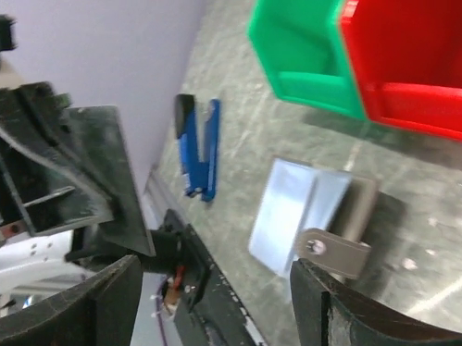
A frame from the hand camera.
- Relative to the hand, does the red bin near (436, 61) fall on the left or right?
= right
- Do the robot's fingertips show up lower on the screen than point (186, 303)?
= no
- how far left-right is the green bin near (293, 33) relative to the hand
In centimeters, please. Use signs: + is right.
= 5.6
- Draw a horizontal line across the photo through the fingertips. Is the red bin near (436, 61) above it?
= yes
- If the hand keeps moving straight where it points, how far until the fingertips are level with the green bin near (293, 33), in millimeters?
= 229
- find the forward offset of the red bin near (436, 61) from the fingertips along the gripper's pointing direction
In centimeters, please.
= 12.9
